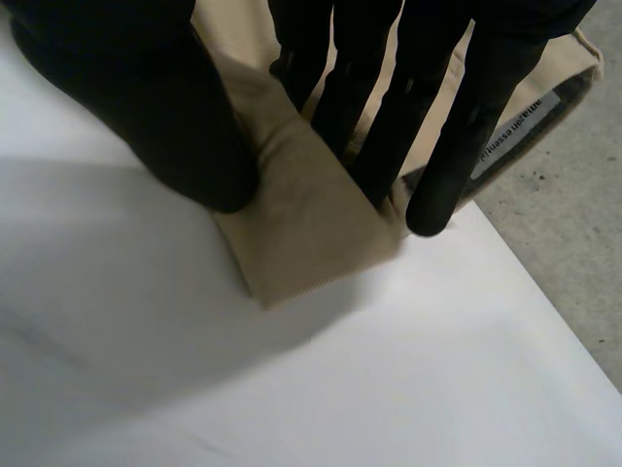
Q: How far apart, point to point, are the spot at (x=372, y=343) and the spot at (x=93, y=406)?
1: 10.3 cm
2: 14.9 cm
A: 1: 10.3 cm
Q: Find the distance between the spot at (x=137, y=305) and the camera.
1: 6.6 cm
2: 10.0 cm
A: 2: 10.0 cm
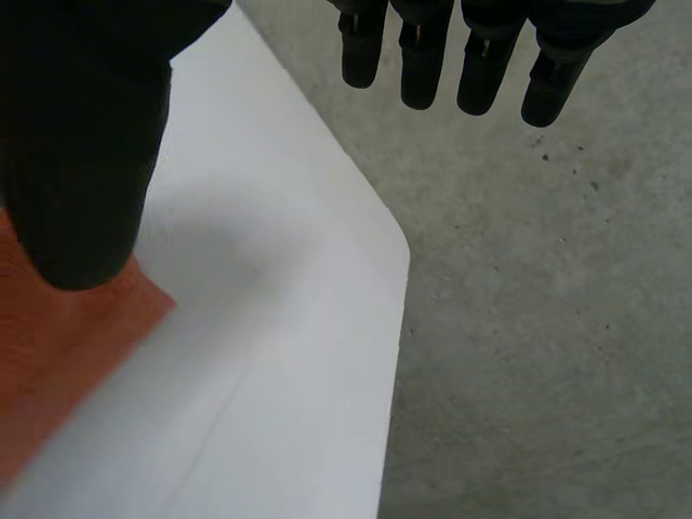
Q: How far apart, point to point, are the spot at (x=39, y=327) and the spot at (x=676, y=174)?
1: 37.8 cm
2: 187.6 cm
3: 64.5 cm
4: 110.0 cm
A: 3: 64.5 cm
Q: Find the distance between the spot at (x=617, y=385) and the camera.
1: 66.9 cm
2: 42.5 cm
A: 1: 66.9 cm
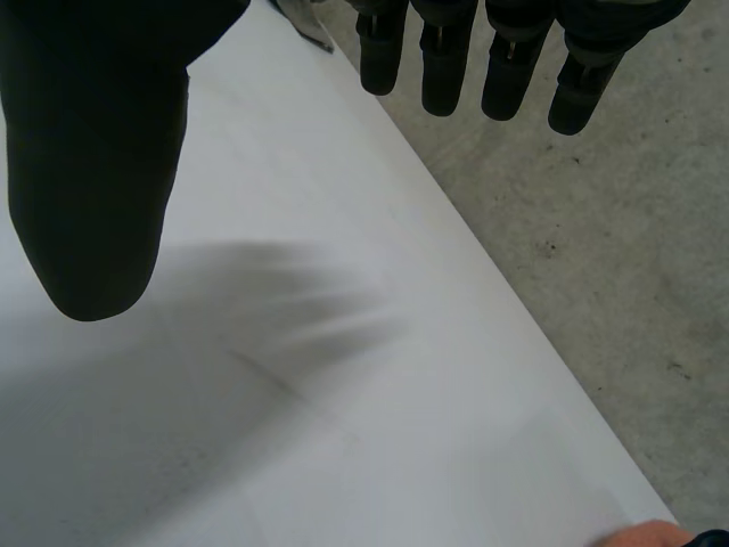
Q: How far apart, point to point, are the spot at (x=493, y=373) and the spot at (x=709, y=319)?
1: 89.5 cm
2: 32.3 cm
3: 53.8 cm
A: 2: 32.3 cm
Q: Find the distance between the spot at (x=493, y=373) and the camera.
1: 5.0 cm
2: 9.9 cm
3: 39.0 cm
4: 19.7 cm
A: 3: 39.0 cm
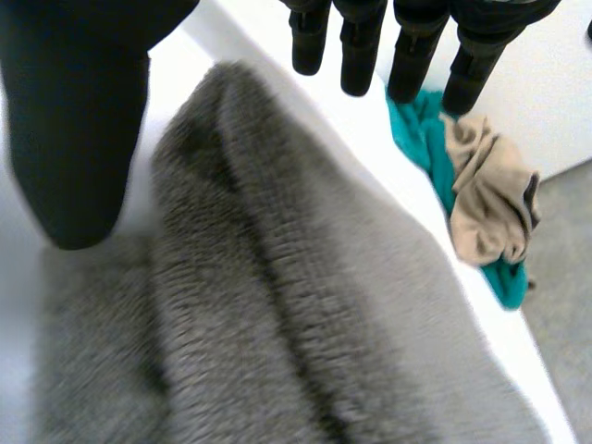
Q: How far apart, point to point, are the spot at (x=576, y=337) and the spot at (x=416, y=138)?
1: 20.1 cm
2: 43.5 cm
3: 9.3 cm
4: 94.2 cm
A: 2: 43.5 cm
Q: Find the distance between the spot at (x=507, y=342) and the camera.
1: 95.3 cm
2: 47.0 cm
A: 2: 47.0 cm
